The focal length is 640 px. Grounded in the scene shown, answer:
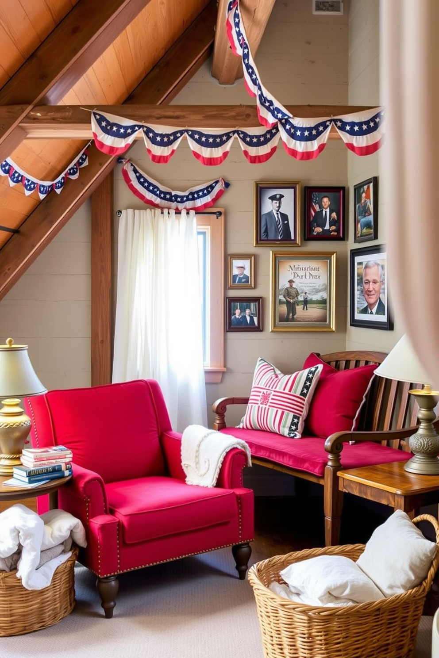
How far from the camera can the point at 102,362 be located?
4.64 meters

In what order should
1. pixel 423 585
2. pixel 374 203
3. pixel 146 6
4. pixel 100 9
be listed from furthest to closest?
pixel 374 203 → pixel 146 6 → pixel 100 9 → pixel 423 585

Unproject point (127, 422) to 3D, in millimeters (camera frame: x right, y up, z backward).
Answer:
(-496, -508, -3471)

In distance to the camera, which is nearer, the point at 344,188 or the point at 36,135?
the point at 36,135

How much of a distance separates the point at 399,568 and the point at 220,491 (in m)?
1.05

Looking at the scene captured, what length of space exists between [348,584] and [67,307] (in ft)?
9.98

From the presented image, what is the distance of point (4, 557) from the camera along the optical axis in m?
2.61

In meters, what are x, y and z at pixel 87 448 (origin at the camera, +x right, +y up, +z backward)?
(-0.68, -0.61, -3.29)

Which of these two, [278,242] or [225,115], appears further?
[278,242]

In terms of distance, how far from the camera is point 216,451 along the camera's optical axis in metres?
3.26

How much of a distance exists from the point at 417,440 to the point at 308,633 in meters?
1.15

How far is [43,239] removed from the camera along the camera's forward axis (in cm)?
407

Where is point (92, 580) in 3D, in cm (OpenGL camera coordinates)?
(-64, -126, -322)

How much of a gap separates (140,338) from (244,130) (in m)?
1.87

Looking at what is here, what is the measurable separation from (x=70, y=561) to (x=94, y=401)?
0.89 m

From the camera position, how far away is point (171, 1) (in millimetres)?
3684

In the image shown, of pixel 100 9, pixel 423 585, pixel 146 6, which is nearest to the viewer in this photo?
pixel 423 585

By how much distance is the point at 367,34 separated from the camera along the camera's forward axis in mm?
4250

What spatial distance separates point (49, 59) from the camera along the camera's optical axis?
110 inches

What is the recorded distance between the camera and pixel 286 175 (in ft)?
15.3

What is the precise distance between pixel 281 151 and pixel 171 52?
102 cm

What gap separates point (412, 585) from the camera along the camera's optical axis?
2.29 metres

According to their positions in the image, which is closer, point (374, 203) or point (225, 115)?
point (225, 115)
